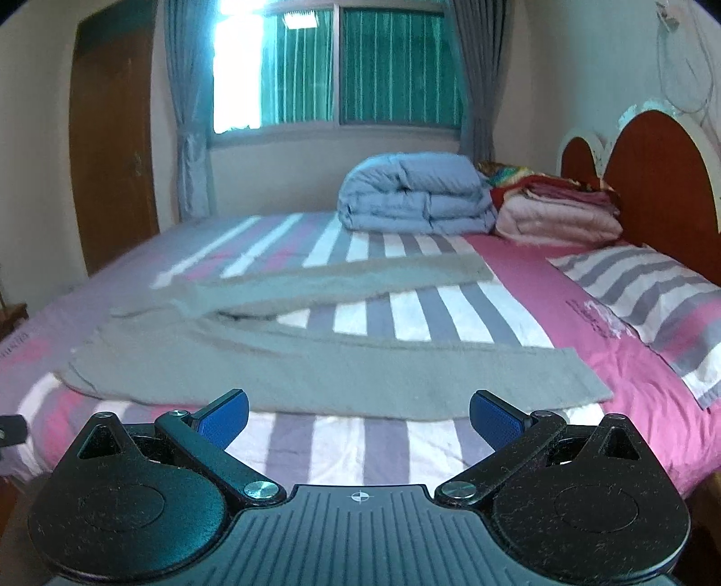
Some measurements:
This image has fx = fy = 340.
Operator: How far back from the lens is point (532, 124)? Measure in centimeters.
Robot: 164.7
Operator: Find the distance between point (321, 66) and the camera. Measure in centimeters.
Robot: 158.5
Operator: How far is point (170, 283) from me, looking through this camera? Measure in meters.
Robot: 0.757
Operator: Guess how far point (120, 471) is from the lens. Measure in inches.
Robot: 2.0
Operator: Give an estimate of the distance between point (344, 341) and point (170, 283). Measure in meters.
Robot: 0.534
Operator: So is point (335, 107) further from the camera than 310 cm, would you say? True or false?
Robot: false
